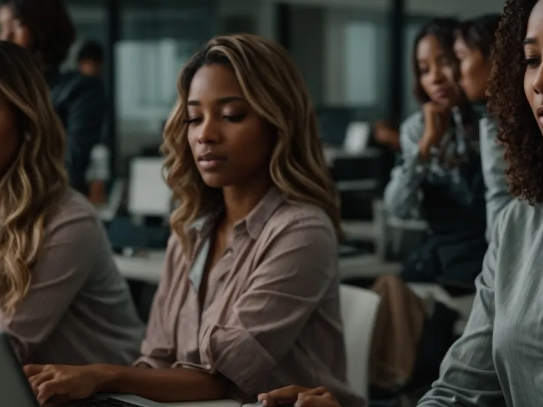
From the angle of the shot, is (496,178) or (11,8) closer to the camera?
(496,178)

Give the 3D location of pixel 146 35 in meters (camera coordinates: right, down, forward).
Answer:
(-0.93, -1.25, 9.23)

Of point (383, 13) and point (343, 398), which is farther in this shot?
point (383, 13)

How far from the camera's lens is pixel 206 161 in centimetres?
230

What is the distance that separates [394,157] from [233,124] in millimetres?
4711

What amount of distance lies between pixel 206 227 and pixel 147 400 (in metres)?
0.43

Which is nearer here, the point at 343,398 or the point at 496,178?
the point at 343,398

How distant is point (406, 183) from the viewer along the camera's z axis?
415 cm

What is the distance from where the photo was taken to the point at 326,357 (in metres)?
2.33

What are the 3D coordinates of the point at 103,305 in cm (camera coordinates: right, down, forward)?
(-36, 22, 263)

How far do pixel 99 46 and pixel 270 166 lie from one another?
6240 mm

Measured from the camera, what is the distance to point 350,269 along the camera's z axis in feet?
14.0

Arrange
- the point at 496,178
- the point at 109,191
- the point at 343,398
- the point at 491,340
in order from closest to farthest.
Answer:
the point at 491,340, the point at 343,398, the point at 496,178, the point at 109,191

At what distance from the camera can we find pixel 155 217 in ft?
20.0

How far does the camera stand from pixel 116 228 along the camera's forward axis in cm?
498

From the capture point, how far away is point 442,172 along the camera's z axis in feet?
13.2

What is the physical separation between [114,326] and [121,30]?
22.6 ft

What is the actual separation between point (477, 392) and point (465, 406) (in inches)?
1.2

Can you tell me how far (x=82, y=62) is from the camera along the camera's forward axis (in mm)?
8134

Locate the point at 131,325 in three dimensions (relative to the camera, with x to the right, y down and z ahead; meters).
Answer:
(-0.31, 0.27, 2.72)

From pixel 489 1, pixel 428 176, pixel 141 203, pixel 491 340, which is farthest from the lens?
pixel 489 1

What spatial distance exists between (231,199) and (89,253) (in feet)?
1.12

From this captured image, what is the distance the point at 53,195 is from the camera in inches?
101
